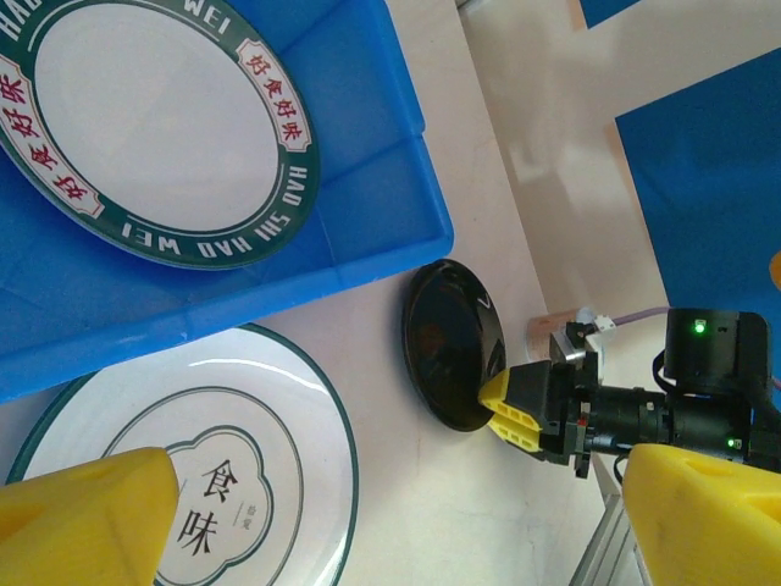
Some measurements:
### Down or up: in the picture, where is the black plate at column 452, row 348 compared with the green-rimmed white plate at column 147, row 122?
Down.

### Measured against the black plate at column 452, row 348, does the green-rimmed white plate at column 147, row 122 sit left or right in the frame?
Left.

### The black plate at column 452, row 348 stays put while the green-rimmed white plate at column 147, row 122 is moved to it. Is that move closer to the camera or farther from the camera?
Farther.

